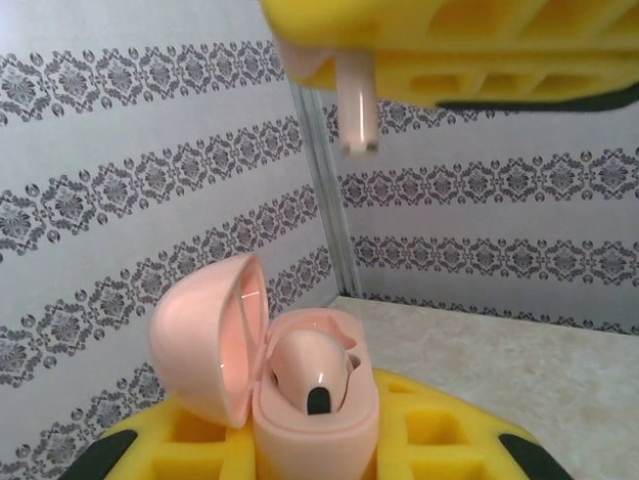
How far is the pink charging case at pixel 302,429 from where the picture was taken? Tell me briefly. Approximately 6.9 cm.
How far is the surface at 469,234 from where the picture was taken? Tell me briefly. Approximately 69.4 cm.
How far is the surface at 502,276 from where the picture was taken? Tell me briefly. Approximately 68.6 cm.
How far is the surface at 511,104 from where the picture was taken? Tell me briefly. Approximately 8.3 cm.
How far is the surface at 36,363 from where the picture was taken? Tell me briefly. Approximately 44.9 cm.
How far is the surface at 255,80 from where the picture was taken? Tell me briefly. Approximately 69.3 cm.
